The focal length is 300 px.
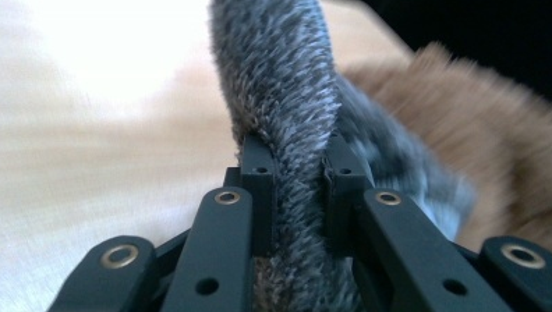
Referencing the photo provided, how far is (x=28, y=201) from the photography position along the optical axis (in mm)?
153

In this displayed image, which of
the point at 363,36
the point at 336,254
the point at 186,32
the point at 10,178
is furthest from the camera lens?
the point at 363,36

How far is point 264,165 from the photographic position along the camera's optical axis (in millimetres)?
88

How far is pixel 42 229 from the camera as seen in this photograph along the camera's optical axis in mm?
148

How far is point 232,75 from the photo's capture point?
0.105m

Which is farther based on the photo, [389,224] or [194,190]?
[194,190]

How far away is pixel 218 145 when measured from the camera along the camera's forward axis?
0.759 feet

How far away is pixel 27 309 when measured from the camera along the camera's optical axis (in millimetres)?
129

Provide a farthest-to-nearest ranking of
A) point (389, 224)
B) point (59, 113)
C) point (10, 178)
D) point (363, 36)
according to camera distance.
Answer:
point (363, 36) > point (59, 113) > point (10, 178) > point (389, 224)

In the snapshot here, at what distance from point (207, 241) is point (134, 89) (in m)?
0.204

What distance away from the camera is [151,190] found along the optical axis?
0.611 ft

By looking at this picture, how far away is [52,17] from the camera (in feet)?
0.777

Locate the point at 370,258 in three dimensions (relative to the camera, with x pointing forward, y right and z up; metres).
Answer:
(0.074, 0.023, -0.025)

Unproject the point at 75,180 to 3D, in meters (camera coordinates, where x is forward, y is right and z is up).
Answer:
(0.170, -0.114, -0.014)

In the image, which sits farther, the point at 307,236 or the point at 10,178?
the point at 10,178

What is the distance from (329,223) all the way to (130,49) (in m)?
0.243

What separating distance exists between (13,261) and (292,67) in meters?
0.153

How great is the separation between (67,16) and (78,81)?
7.8cm

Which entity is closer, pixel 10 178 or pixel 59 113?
pixel 10 178

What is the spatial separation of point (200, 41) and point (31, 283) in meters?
0.244

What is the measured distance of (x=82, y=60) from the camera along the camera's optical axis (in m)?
0.224

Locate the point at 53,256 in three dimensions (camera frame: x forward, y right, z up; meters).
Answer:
(0.144, -0.108, -0.049)

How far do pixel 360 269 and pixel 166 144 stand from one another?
6.74 inches
